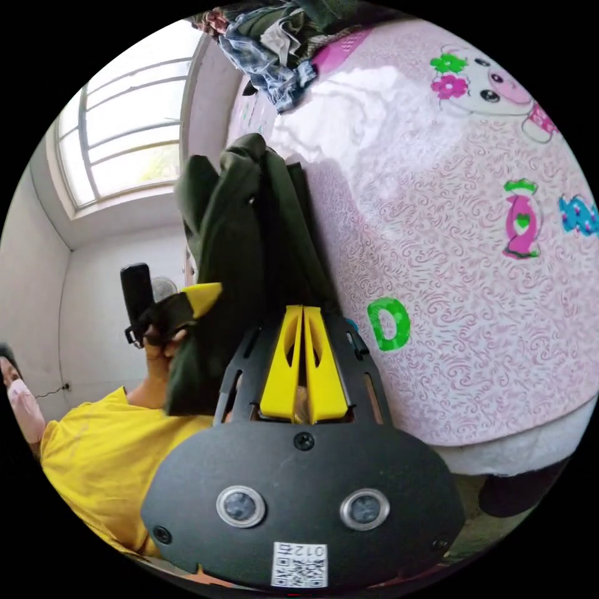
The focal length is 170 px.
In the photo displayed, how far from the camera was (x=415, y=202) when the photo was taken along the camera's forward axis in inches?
3.49

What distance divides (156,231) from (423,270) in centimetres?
290.8

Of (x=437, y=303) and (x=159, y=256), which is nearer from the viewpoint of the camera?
(x=437, y=303)

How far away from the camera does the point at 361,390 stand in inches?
2.51

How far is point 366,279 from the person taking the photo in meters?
0.14

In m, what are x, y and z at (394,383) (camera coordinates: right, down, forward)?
(0.069, 0.058, 0.112)

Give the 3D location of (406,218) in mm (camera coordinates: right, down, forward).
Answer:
(71, -58, 97)

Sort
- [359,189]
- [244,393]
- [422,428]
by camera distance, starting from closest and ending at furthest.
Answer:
[244,393]
[422,428]
[359,189]

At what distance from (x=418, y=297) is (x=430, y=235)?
0.131 feet

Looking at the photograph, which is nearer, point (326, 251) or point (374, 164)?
point (374, 164)

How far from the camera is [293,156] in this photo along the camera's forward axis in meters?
0.21

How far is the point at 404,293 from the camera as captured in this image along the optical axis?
105 millimetres

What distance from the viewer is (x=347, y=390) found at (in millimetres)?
64

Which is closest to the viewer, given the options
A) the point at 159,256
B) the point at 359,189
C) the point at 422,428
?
the point at 422,428

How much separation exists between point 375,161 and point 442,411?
0.19 m

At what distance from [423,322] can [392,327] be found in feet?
0.08

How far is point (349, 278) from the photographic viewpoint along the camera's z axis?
0.515 feet

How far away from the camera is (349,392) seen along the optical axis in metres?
0.06

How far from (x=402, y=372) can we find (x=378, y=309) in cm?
5.0

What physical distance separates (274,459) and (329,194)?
206 mm

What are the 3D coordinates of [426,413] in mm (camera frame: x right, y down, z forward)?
(83, 72, 85)

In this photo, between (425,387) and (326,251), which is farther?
(326,251)

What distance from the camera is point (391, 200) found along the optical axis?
0.10m
